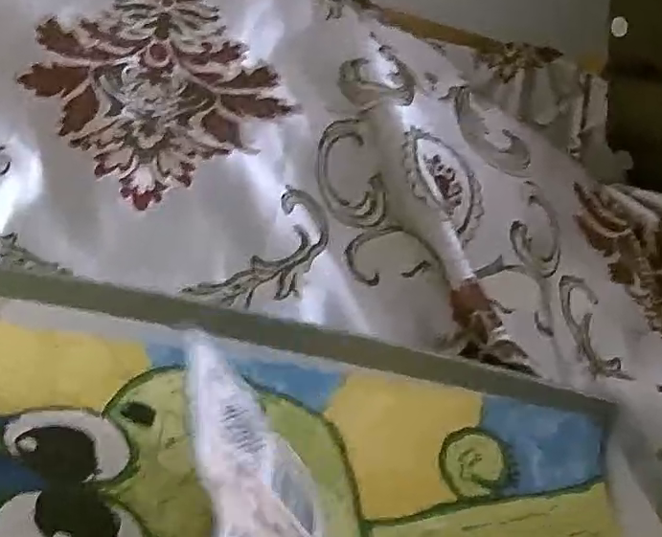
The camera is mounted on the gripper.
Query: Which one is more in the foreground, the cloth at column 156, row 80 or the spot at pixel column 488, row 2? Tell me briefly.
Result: the cloth at column 156, row 80
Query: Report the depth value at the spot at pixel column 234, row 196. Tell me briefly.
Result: Depth: 38.7 cm.
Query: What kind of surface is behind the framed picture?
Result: It is a shiny, pale fabric with dark red and grey ornamental patterns.
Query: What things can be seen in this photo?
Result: There is a framed, colourful cartoon-like picture, a shiny patterned fabric, and a pale, translucent object in front of the picture.
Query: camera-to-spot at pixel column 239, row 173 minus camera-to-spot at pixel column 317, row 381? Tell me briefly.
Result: It's 7.4 cm farther away.
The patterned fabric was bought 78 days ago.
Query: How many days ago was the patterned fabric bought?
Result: 78 days ago
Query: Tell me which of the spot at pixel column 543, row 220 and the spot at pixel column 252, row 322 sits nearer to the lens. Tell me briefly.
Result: I'd say the spot at pixel column 252, row 322.
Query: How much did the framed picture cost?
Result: Can't tell from the photo.
